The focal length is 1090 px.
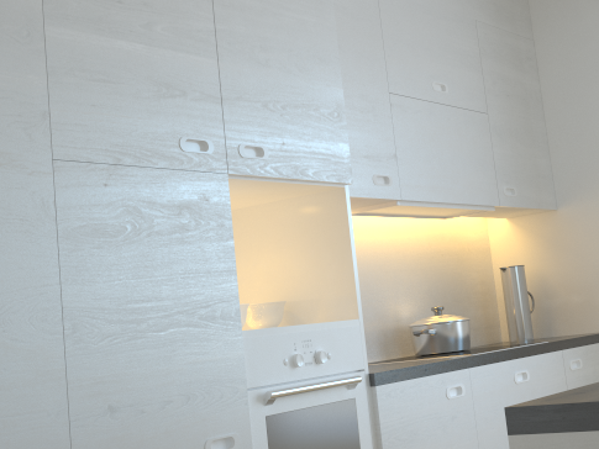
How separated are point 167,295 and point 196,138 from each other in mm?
441

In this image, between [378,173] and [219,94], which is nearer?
[219,94]

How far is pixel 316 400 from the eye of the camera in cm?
323

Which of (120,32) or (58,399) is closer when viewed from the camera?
(58,399)

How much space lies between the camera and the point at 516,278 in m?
5.11

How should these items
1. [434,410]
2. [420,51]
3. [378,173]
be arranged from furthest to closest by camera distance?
[420,51] > [378,173] > [434,410]

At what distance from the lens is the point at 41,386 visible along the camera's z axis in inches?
96.6

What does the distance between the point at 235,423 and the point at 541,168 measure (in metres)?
2.70

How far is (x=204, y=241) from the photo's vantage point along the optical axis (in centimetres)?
292

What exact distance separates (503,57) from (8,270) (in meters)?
3.13

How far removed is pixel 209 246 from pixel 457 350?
186cm

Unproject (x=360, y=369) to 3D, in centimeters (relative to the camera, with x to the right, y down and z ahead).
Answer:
(19, 45, 343)

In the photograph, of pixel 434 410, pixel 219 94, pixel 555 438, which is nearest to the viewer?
pixel 555 438

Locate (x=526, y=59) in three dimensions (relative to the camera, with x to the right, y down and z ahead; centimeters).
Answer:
(110, -80, 520)

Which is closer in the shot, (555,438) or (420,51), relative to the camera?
(555,438)

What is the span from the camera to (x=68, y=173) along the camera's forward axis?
2.59 m

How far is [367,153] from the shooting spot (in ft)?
13.0

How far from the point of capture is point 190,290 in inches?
112

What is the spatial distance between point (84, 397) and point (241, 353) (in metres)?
0.54

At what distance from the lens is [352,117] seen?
3.92 meters

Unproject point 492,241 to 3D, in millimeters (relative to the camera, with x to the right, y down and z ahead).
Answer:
(963, 84, 5426)

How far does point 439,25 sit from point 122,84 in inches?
83.0

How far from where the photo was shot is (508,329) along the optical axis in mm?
5137
